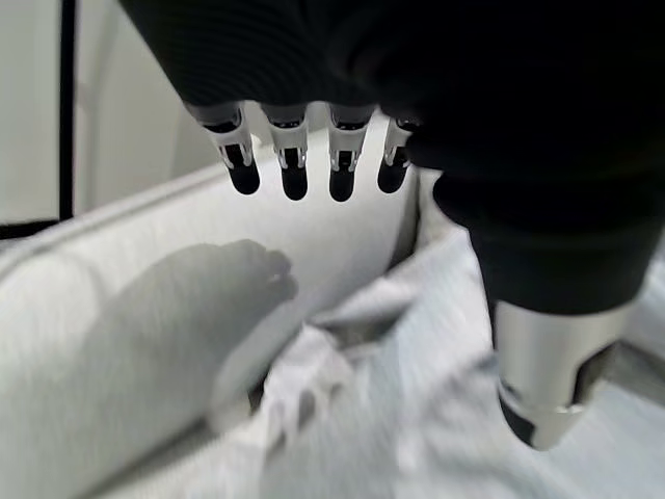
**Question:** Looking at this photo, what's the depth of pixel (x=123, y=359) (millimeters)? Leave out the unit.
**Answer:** 177

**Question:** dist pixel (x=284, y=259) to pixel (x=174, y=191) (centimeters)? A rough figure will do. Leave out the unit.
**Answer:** 7

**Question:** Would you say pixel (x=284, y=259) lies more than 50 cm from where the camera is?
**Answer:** No.

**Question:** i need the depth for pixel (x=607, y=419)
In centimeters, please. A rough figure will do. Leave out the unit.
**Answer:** 16

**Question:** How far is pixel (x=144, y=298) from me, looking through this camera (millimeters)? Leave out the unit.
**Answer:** 170

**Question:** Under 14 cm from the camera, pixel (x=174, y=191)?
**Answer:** No.

